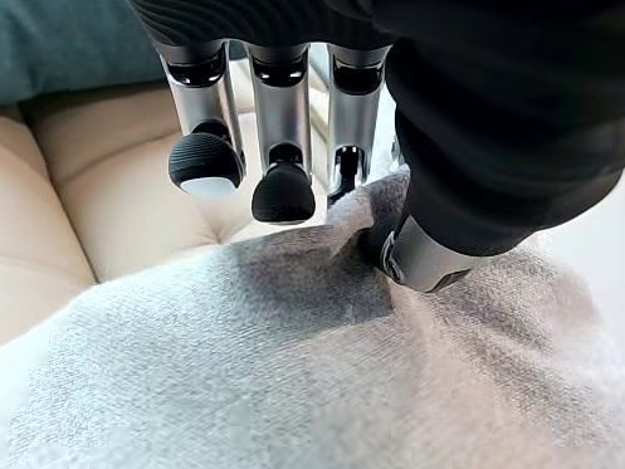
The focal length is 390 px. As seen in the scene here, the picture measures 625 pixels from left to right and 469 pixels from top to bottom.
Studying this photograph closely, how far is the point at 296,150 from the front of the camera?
0.155 m

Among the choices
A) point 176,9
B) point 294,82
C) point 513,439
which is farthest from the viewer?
point 294,82

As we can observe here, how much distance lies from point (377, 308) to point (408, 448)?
37 mm

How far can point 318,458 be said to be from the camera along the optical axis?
0.096 metres

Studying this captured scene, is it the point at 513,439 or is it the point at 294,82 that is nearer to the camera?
the point at 513,439

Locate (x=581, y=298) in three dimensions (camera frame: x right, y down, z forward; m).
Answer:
(0.086, 0.021, 0.125)

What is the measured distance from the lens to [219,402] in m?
0.099

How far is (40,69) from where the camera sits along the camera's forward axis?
1.443ft

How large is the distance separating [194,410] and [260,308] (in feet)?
0.098

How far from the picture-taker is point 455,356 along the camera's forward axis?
0.113 m

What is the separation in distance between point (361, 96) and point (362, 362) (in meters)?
0.089

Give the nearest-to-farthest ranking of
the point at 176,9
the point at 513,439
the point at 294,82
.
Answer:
the point at 176,9 → the point at 513,439 → the point at 294,82

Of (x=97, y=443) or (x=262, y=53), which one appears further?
(x=262, y=53)

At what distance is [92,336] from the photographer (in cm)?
10.1

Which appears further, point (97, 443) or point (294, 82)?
point (294, 82)

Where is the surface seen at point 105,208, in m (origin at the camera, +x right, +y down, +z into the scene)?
(-0.264, -0.033, 0.510)

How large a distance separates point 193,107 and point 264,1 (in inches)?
2.63

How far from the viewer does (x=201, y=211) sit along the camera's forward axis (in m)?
0.513

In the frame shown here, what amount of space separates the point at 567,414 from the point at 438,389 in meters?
0.036

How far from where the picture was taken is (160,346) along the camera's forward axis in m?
0.100

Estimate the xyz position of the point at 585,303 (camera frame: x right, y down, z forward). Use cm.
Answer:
(8.7, 2.2, 12.4)

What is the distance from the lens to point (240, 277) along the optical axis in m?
0.105
